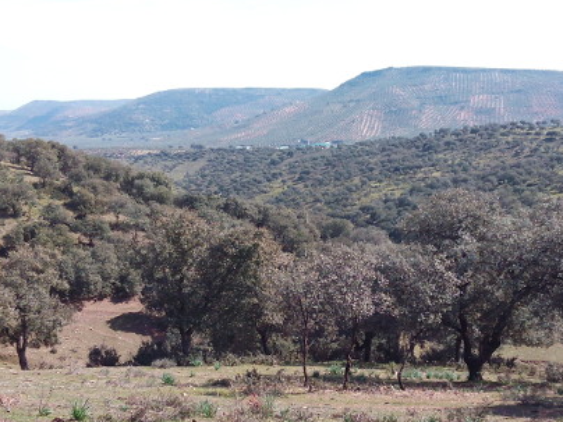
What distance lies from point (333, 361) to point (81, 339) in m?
19.9

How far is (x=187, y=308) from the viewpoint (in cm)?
3388

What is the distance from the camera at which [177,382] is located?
1945cm

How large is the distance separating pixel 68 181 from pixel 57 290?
26.6m

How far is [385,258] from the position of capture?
22.9 m

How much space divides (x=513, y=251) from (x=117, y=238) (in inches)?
1704

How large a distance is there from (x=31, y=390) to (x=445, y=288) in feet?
43.5

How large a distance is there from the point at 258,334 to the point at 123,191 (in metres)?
45.9

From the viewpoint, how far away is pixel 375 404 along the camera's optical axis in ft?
55.3

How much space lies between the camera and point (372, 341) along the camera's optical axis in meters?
34.4

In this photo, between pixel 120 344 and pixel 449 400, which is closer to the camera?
pixel 449 400

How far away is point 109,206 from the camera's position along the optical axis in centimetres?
6757

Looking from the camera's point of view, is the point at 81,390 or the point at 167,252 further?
the point at 167,252

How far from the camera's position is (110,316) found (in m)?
49.9

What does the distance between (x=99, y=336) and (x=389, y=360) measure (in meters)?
21.4

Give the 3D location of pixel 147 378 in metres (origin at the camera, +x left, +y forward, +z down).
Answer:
(4.19, 19.99, 5.27)

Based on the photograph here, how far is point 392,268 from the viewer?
2183 centimetres

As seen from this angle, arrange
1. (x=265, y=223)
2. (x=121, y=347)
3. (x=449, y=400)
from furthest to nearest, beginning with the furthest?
1. (x=265, y=223)
2. (x=121, y=347)
3. (x=449, y=400)

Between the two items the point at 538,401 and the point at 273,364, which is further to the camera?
the point at 273,364

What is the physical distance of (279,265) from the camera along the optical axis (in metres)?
31.0

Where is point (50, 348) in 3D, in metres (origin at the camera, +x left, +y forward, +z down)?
(13.48, 38.04, 8.19)

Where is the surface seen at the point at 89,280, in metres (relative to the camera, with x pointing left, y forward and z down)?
(14.60, 49.99, 5.48)

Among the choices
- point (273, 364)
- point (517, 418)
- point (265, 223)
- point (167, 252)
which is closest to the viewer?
point (517, 418)
